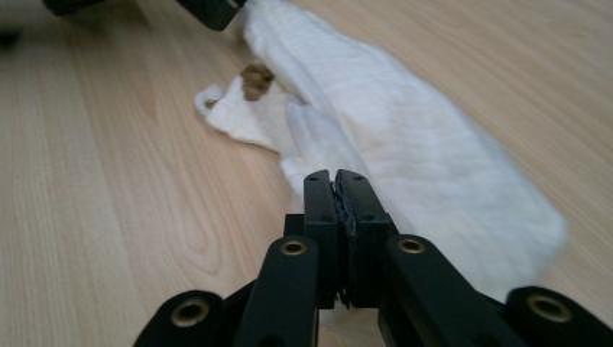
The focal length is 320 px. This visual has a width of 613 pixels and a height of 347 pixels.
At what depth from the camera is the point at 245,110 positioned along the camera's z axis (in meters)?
0.20

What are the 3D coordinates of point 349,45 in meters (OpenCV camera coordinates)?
(0.029, -0.087, 0.214)

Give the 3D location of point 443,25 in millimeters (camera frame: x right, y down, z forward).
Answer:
(108, -117, 247)

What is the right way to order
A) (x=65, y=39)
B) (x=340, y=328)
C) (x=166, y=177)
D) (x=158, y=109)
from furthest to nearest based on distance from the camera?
(x=65, y=39)
(x=158, y=109)
(x=166, y=177)
(x=340, y=328)

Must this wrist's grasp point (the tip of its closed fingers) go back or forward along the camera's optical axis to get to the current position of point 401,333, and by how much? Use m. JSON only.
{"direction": "back", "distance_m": 0.047}

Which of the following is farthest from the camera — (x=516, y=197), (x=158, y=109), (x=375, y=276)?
(x=158, y=109)

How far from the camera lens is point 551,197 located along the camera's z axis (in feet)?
0.55

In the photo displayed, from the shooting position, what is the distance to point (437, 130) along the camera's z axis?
17.8cm

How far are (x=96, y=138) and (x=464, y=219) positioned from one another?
0.728 ft

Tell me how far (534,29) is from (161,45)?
0.29 m

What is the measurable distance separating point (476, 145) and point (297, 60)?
0.12 meters

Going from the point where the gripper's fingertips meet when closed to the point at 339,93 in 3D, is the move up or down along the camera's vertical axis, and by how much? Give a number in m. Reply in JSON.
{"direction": "up", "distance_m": 0.055}

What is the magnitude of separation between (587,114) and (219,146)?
230mm

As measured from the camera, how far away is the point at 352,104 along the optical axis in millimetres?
188

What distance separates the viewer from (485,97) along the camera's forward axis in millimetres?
206

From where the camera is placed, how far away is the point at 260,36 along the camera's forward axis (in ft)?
0.72

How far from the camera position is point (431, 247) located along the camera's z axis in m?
0.07

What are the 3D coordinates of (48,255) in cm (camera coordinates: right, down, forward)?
(-13.2, 4.2, 16.0)

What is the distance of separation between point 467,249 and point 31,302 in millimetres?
205

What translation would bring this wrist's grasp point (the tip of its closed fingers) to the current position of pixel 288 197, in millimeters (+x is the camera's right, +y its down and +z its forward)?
(-18, 7, 60)

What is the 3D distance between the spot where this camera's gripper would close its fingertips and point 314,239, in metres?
0.04

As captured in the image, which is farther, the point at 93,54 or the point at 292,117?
the point at 93,54

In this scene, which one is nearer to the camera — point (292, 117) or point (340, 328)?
point (340, 328)

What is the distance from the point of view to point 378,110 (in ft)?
0.61

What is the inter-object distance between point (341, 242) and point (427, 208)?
90 millimetres

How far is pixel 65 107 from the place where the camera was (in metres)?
0.22

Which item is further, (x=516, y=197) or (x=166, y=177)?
(x=166, y=177)
